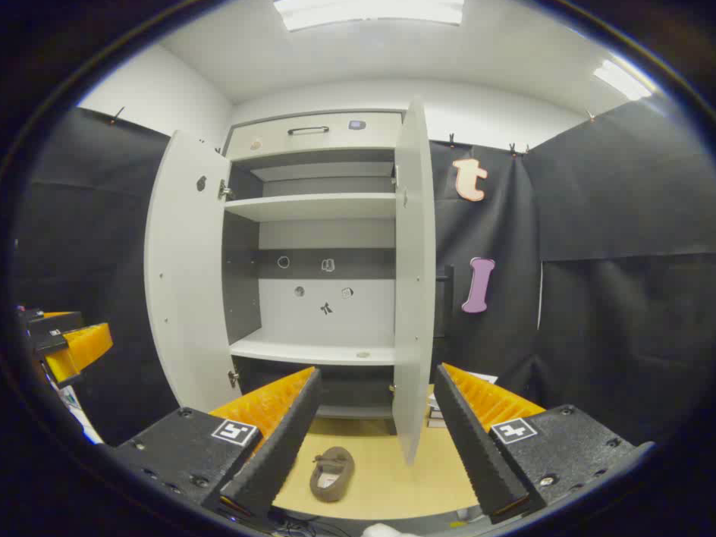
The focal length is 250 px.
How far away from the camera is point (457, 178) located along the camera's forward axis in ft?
3.545

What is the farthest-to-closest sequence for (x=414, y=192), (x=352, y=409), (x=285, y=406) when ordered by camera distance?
1. (x=352, y=409)
2. (x=414, y=192)
3. (x=285, y=406)

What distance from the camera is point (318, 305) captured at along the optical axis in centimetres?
86.7

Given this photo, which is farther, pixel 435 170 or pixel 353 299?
pixel 435 170

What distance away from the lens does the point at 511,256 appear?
3.284 ft

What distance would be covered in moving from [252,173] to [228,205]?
20.9cm

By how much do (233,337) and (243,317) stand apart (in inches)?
3.64

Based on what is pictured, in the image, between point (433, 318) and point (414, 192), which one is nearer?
point (433, 318)

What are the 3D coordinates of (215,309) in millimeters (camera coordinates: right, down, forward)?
(-366, 116, 533)

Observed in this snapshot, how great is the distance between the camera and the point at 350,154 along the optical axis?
0.602 m

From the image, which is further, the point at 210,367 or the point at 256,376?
the point at 256,376

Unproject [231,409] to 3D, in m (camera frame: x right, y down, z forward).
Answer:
(-0.061, 0.074, 0.083)

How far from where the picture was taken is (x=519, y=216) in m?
0.997

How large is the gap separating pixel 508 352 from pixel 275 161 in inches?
52.94

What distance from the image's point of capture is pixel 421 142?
0.301 meters

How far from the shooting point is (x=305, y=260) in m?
0.867

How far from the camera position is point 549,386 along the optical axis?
77.7 centimetres

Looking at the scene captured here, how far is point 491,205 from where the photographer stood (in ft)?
3.411

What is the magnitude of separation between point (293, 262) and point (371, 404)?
1.995ft

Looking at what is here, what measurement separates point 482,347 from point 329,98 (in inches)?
74.04

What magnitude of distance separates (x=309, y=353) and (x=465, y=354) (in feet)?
2.601

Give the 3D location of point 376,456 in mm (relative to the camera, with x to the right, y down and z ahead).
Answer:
(42, 623, 500)

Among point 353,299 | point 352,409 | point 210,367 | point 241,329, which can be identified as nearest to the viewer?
point 210,367
